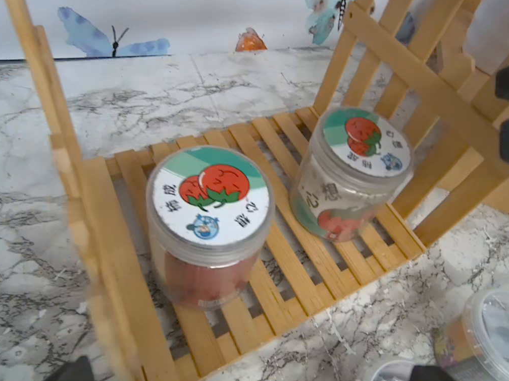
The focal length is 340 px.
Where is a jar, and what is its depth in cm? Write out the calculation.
Position in the image: (209, 191)
Opposite edges: (205, 146), (217, 306)
Size in the image = sqrt((217 - 205)**2 + (306 - 146)**2) = 160 px
Physical size ~ 11.1 cm
Depth = focal length * physical size / size in the image = 340 * 11.1 / 160 = 23.6 cm
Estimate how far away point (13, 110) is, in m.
0.366
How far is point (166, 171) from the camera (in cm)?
22.0
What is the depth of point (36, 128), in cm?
35.8
